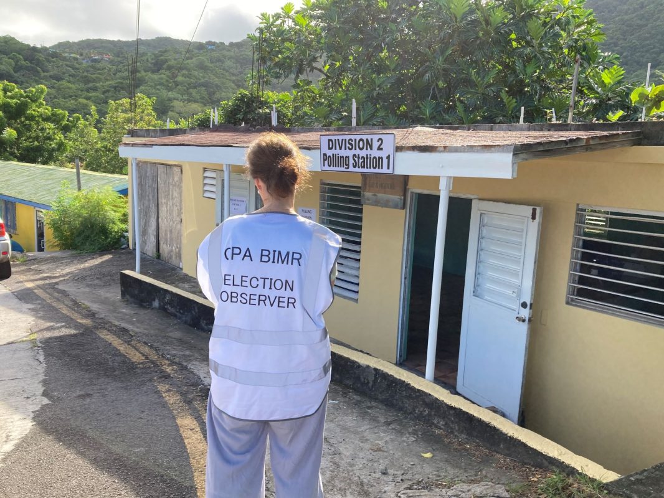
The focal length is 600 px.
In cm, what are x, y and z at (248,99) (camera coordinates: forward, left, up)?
(1983, 278, 497)

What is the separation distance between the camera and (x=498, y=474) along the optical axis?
344 cm

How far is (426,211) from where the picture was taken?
442 inches

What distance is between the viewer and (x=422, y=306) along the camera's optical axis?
895 cm

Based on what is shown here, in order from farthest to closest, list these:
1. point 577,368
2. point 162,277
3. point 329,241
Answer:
1. point 162,277
2. point 577,368
3. point 329,241

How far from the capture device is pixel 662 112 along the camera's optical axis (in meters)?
5.31

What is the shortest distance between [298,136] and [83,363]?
335 centimetres

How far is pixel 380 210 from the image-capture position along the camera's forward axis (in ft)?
21.7

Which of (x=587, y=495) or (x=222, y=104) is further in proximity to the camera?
(x=222, y=104)

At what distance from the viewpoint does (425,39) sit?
15656 millimetres

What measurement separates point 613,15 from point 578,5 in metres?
18.1

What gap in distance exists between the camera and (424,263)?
466 inches

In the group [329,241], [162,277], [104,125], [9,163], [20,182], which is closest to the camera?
[329,241]

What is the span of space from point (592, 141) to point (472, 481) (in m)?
2.27

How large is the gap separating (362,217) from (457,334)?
2.07 m

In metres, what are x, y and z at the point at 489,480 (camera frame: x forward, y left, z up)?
(3.38, -0.89, -1.31)

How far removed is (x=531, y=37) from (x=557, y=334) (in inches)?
440

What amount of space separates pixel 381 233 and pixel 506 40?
990cm

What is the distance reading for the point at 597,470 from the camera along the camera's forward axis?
3209 millimetres

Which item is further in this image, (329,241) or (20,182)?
(20,182)

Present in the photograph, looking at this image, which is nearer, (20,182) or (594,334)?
(594,334)

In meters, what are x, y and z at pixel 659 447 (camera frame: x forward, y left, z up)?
(4.30, -2.36, -1.43)

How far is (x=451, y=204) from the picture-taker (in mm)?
10898
